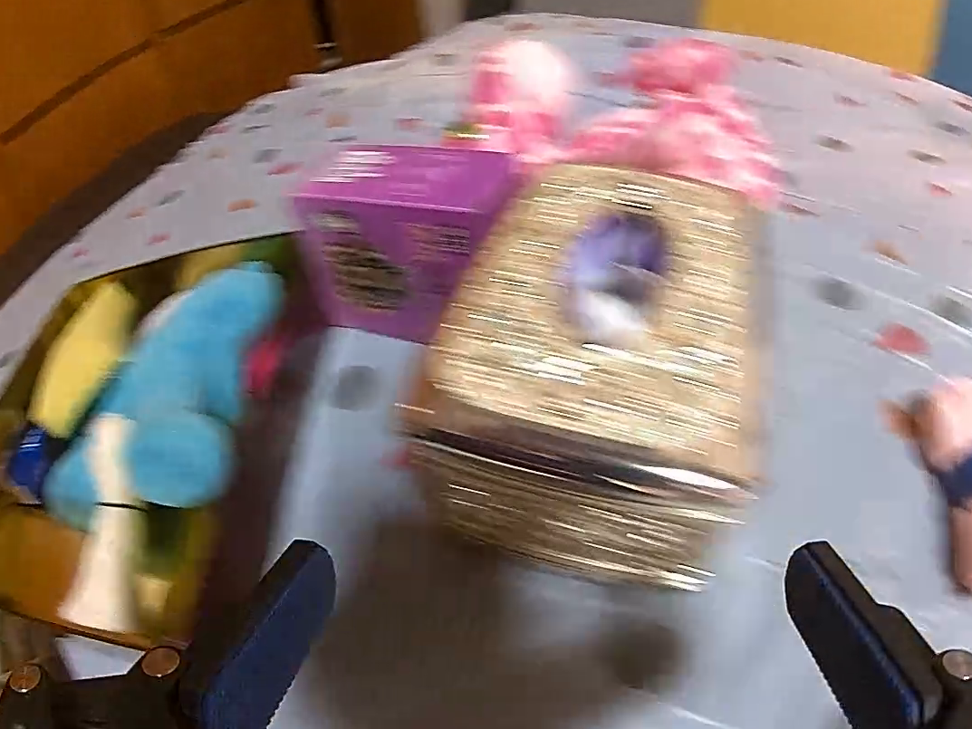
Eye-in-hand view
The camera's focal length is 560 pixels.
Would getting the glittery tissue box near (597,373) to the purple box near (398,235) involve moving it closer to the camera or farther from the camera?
farther

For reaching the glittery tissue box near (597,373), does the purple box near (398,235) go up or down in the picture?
down

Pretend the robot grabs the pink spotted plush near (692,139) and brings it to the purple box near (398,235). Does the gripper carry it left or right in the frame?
left

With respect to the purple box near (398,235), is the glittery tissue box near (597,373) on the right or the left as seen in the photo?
right

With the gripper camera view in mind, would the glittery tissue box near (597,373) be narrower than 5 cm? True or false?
false

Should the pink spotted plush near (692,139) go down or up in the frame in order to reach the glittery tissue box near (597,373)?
down

